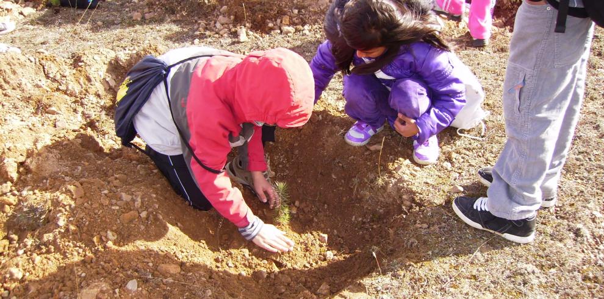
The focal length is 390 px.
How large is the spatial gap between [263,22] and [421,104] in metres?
2.34

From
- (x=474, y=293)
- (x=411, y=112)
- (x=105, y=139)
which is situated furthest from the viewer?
(x=105, y=139)

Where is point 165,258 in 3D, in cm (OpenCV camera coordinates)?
(-75, 60, 213)

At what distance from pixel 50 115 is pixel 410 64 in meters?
2.55

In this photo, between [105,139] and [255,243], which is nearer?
[255,243]

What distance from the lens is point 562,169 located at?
2.55 metres

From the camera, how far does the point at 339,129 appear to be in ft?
9.73

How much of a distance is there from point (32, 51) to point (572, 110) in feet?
13.8

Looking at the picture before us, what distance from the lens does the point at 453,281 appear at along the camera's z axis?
2092 mm

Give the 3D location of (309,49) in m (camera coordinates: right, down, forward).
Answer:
(0.07, -0.98, 3.80)

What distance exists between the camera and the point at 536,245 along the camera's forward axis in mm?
2189

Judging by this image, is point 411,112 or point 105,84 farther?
point 105,84

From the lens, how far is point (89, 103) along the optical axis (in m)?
3.07

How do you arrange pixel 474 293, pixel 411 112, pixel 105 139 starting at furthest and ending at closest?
pixel 105 139 → pixel 411 112 → pixel 474 293

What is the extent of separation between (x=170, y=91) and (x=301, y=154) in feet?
4.00

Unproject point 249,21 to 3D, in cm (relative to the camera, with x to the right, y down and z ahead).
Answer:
(-56, -135, 411)

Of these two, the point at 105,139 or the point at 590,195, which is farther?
the point at 105,139

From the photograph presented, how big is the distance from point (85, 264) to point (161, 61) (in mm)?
1133

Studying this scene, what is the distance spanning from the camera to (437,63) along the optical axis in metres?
2.27

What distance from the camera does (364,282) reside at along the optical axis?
6.89 feet

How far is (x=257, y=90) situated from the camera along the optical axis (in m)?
1.72

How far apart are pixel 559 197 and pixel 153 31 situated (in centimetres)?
387

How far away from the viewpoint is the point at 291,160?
3020 millimetres
